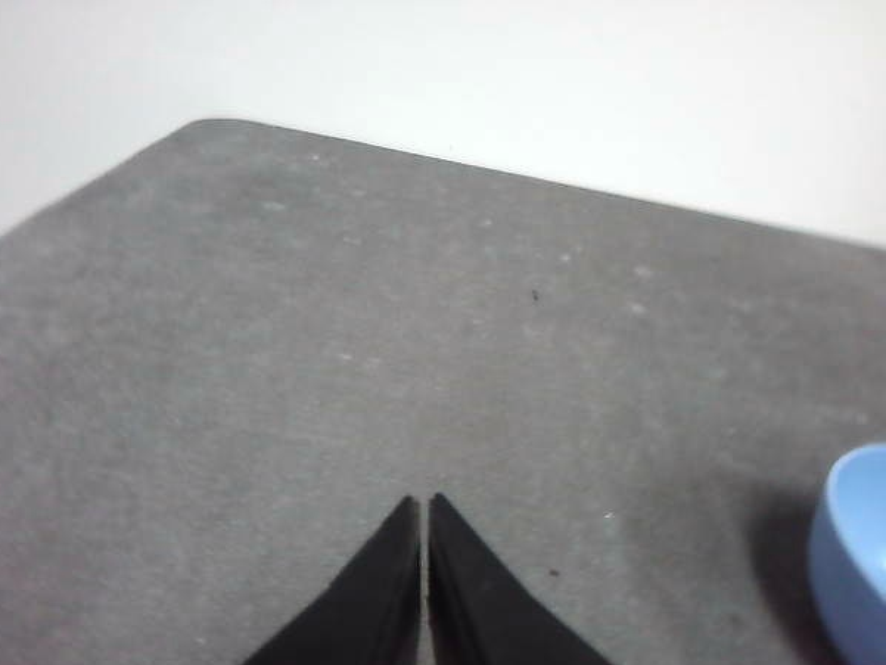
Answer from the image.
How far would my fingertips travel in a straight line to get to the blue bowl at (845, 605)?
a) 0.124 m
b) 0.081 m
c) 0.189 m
c)
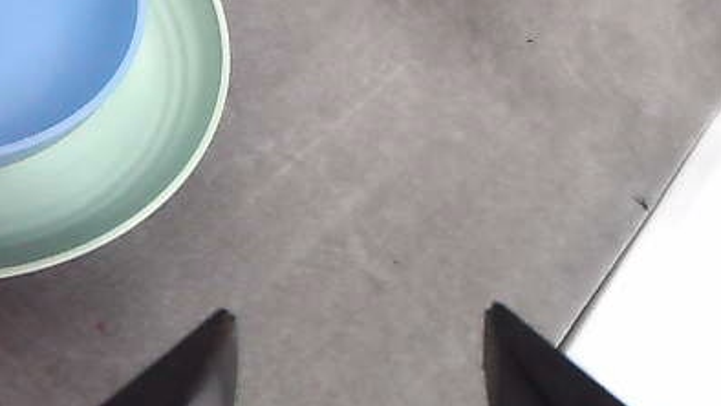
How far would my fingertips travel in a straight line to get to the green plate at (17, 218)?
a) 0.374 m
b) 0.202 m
b)
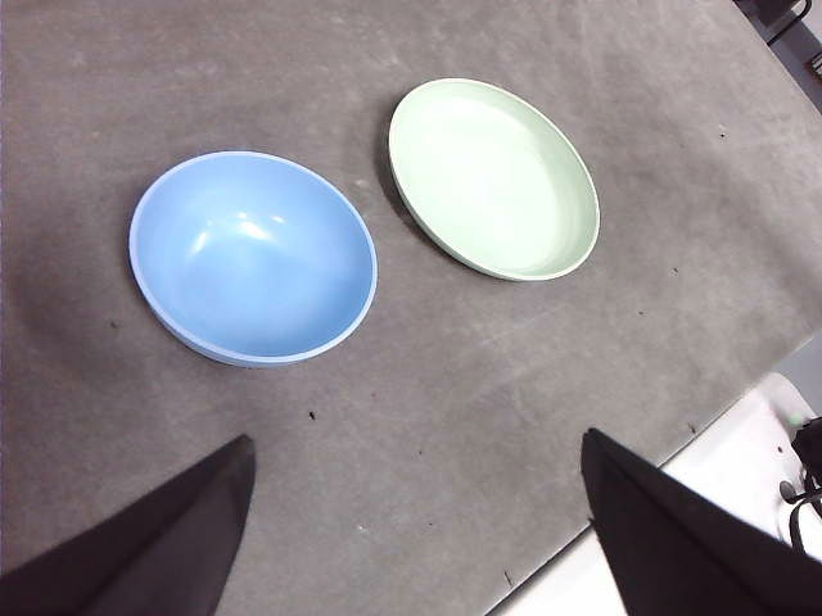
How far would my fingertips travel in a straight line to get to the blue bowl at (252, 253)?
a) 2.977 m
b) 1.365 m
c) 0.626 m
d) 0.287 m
d)
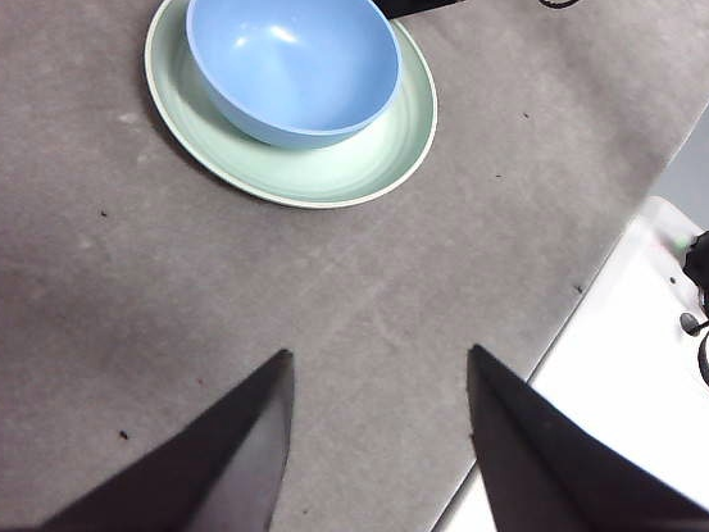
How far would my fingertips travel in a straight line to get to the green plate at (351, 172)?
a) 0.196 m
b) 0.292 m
b)
